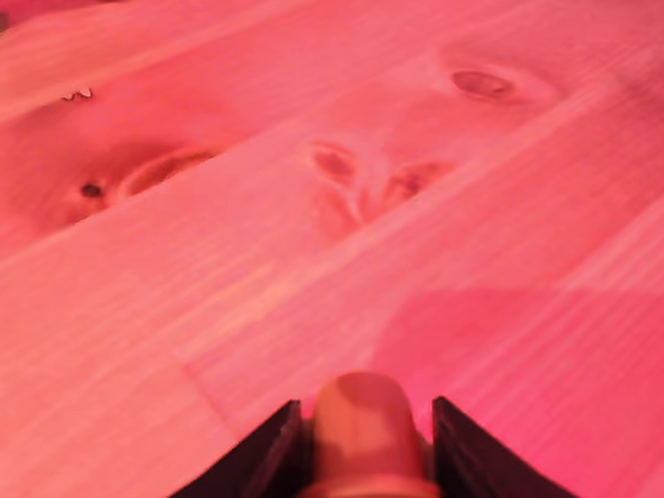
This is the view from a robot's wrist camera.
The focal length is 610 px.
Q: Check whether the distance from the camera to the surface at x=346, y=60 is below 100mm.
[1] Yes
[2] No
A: 2
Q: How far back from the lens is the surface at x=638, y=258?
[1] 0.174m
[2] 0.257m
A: 1
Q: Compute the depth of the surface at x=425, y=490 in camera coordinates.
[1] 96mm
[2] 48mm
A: 1
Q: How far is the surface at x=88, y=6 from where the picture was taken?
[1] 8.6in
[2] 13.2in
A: 1
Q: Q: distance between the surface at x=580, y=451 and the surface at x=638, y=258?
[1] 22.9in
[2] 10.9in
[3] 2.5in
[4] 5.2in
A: 3
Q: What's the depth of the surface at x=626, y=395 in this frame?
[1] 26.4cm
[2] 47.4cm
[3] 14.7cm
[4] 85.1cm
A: 3
